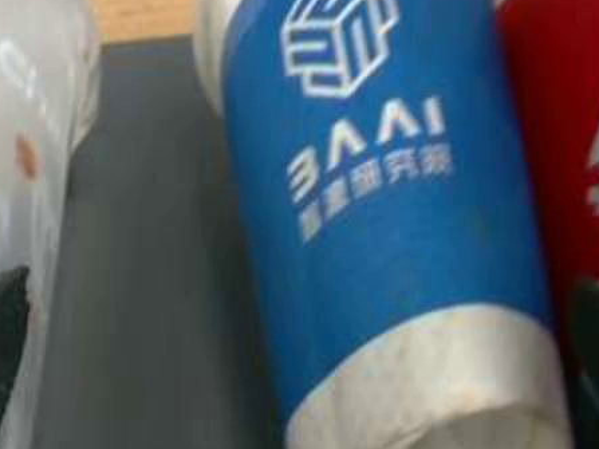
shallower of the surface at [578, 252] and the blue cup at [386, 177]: The blue cup at [386, 177]
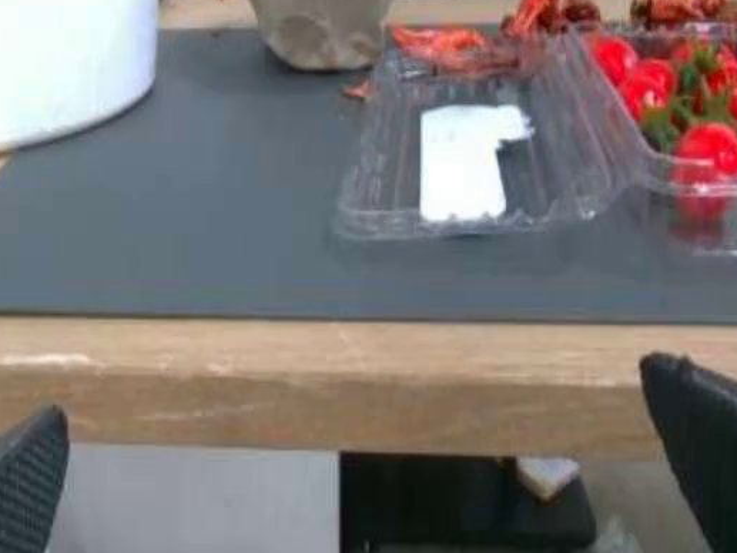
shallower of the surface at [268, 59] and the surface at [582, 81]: The surface at [582, 81]
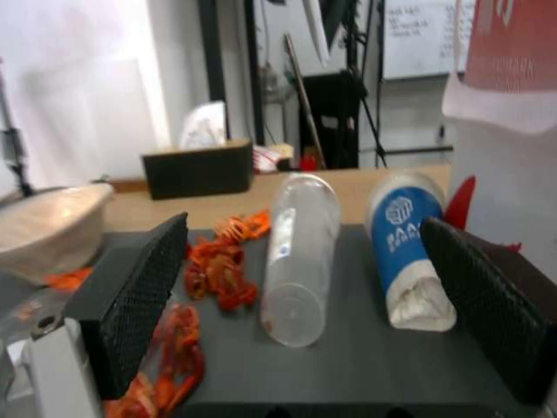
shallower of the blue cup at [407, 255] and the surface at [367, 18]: The blue cup at [407, 255]
